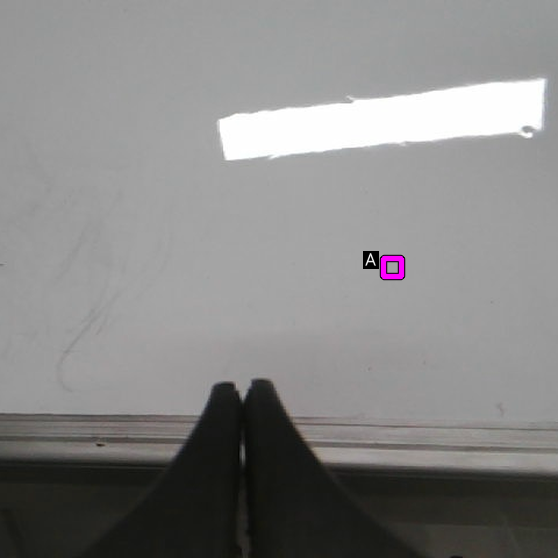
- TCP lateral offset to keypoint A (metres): 0.062 right
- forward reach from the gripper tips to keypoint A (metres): 0.120
